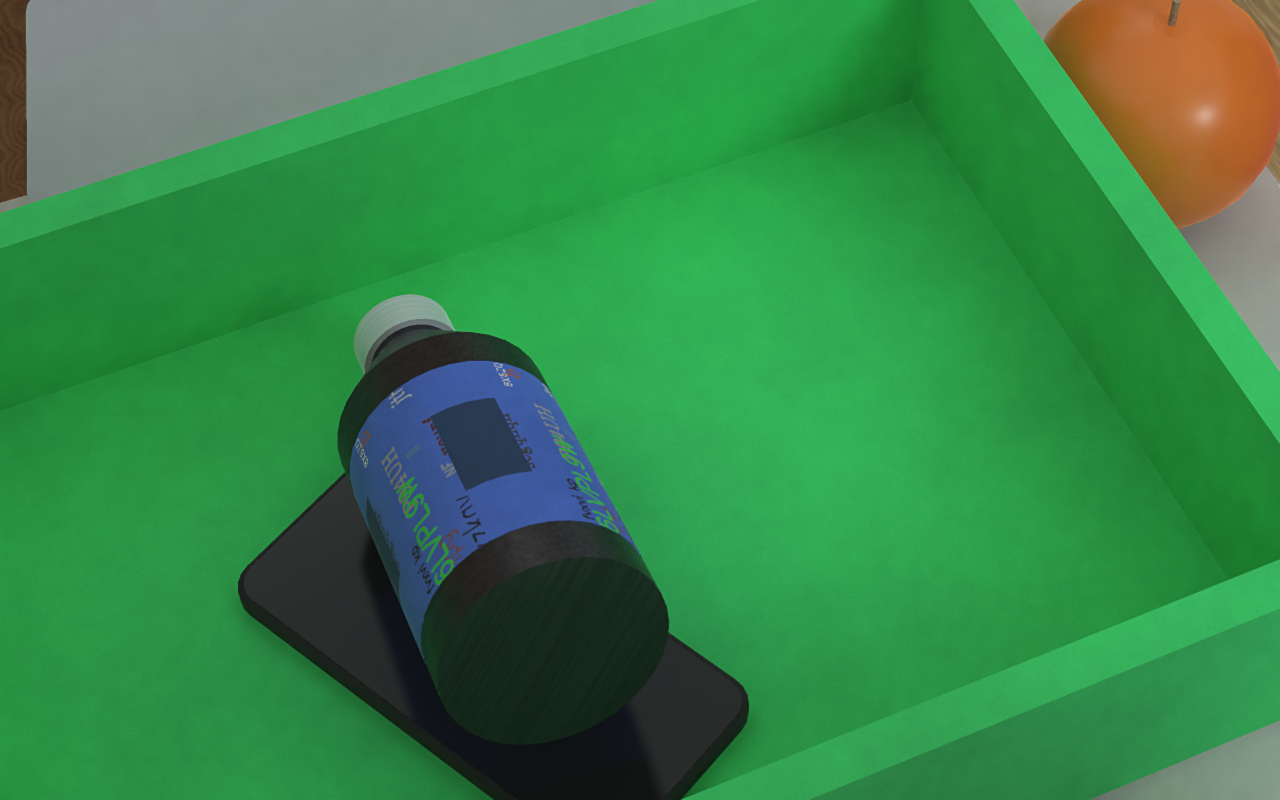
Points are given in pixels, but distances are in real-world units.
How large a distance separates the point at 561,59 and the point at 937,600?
0.196m

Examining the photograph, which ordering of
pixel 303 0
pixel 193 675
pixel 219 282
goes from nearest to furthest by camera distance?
pixel 193 675 → pixel 219 282 → pixel 303 0

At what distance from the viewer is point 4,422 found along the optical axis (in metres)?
0.766

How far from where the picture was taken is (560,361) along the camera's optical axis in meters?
0.777

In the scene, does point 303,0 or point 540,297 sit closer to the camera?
point 540,297

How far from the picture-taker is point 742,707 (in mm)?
699

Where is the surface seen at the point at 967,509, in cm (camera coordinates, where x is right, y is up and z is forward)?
(9.7, -3.3, 74.5)

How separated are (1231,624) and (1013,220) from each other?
0.630 feet

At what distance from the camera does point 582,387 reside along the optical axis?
771mm

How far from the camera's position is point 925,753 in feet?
2.033

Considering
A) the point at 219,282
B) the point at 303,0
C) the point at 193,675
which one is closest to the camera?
the point at 193,675

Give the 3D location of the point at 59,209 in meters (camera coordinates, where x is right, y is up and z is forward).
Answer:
(-0.167, 0.055, 0.720)

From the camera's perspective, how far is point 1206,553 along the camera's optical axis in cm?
73.5

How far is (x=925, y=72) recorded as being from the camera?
2.680ft

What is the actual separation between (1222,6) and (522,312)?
9.29 inches

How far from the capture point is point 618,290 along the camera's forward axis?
79.2cm

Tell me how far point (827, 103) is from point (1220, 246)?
135 mm

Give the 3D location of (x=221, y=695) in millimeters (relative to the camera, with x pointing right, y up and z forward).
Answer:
(-119, -84, 711)

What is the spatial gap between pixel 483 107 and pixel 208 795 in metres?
0.218

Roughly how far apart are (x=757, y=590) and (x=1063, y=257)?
0.463 ft

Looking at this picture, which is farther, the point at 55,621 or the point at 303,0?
the point at 303,0

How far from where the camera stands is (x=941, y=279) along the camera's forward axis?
794 millimetres
